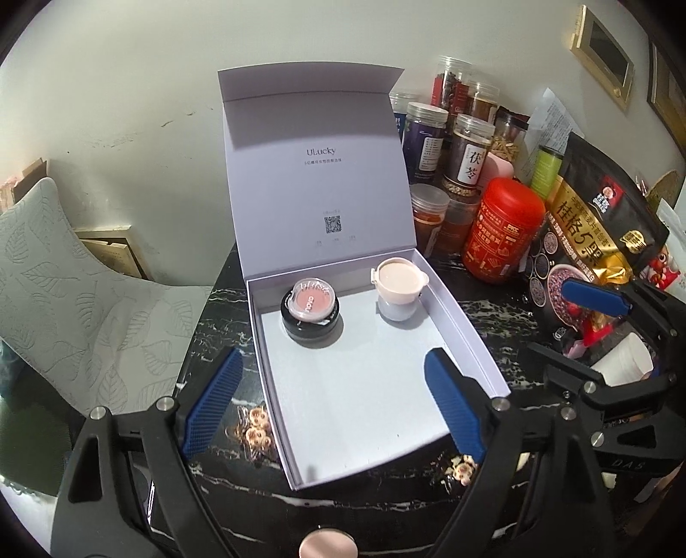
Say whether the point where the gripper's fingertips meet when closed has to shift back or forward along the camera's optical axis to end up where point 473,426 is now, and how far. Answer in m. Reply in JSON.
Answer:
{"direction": "back", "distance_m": 0.066}

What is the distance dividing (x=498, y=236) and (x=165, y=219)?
729 millimetres

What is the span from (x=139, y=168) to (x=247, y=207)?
18.04 inches

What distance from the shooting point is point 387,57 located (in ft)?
1.017

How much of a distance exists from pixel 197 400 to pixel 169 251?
73.0cm

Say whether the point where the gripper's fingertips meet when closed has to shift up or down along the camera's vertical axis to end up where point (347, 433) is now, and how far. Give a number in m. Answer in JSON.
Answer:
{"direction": "down", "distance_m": 0.121}

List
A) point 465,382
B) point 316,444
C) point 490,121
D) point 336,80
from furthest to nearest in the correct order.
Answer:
point 490,121, point 336,80, point 316,444, point 465,382

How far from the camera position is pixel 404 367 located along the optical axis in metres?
0.280

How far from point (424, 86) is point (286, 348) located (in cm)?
44.7

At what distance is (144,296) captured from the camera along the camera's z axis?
25.44 inches

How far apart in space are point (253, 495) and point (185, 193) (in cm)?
59.2

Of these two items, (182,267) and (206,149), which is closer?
(206,149)

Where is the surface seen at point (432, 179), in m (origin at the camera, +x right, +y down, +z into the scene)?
(0.145, -0.141, 0.353)

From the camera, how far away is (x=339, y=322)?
0.318 meters

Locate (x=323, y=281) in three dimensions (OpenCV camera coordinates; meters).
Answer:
(-0.013, 0.007, 0.305)

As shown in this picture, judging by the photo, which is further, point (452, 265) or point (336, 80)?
point (452, 265)

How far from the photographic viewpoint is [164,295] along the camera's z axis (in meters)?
0.667

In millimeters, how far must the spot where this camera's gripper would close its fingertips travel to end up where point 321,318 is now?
151

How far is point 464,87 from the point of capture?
30.1 centimetres

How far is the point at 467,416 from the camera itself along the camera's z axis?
6.9 cm

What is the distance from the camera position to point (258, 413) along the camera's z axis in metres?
0.201

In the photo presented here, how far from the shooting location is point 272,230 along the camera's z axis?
0.285 metres

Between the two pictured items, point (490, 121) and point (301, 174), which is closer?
point (301, 174)

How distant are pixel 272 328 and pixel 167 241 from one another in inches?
20.82

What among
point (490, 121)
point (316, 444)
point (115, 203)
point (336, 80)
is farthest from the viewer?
point (115, 203)

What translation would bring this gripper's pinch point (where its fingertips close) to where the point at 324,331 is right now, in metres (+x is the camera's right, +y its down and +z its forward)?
(-0.011, 0.026, 0.152)

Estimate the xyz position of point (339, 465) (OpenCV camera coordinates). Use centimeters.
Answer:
(0.4, 18.0, 20.4)
